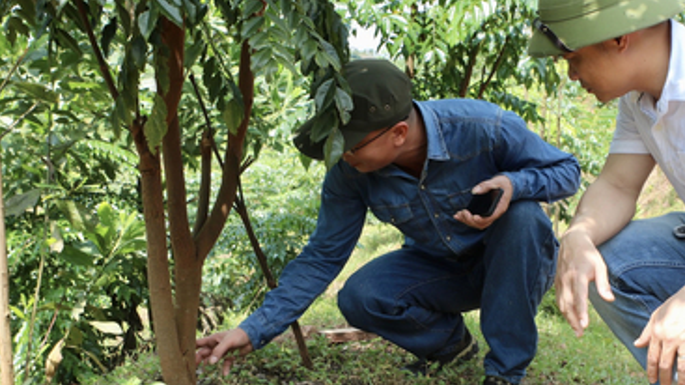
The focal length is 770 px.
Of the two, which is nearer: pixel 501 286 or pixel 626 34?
pixel 626 34

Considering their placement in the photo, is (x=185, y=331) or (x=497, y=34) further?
(x=497, y=34)

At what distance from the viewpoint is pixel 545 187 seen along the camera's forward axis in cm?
253

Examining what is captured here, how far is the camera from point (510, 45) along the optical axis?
4.10 meters

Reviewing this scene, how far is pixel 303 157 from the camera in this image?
3.04 m

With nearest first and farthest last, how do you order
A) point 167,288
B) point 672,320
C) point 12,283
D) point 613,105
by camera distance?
point 672,320 → point 167,288 → point 12,283 → point 613,105

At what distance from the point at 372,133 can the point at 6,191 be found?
65.5 inches

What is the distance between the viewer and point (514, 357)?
2.51 m

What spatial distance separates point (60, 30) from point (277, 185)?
3281 millimetres

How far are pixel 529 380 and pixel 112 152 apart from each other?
6.00 ft

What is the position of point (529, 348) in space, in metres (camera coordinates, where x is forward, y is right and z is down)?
(2.53, 0.61, 0.51)

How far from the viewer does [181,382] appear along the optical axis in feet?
7.52

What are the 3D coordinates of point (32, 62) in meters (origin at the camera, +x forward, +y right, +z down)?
(2.50, -0.97, -0.41)

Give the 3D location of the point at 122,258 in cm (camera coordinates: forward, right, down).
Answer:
(360, -98, 29)

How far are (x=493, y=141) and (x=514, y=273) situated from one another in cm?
46

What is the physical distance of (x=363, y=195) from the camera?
2.71 metres

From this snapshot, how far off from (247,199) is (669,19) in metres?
3.54

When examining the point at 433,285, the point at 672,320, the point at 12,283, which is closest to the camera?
the point at 672,320

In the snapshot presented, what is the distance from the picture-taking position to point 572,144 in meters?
5.77

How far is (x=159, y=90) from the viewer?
67.5 inches

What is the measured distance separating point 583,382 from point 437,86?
6.55 feet

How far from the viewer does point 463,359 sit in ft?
9.98

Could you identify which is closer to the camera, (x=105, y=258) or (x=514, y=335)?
(x=514, y=335)
